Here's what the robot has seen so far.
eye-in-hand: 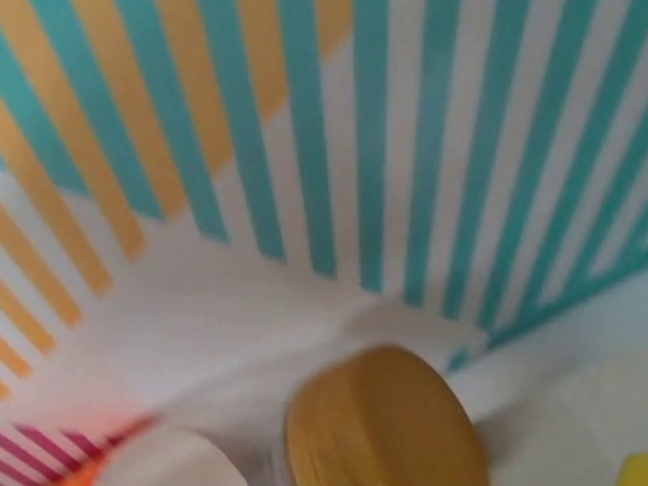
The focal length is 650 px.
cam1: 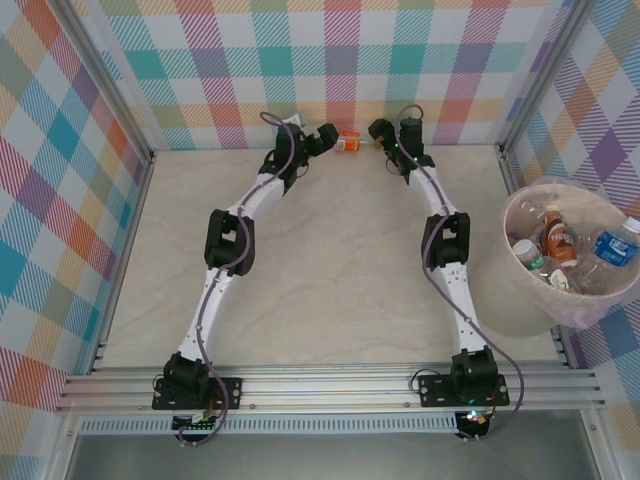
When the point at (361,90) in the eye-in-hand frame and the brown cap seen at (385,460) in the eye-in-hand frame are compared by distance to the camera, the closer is the point at (361,90) in the eye-in-hand frame.
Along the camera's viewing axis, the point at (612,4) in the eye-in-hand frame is 3.3 inches out.
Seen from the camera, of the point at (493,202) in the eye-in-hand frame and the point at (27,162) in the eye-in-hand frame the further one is the point at (493,202) in the eye-in-hand frame.
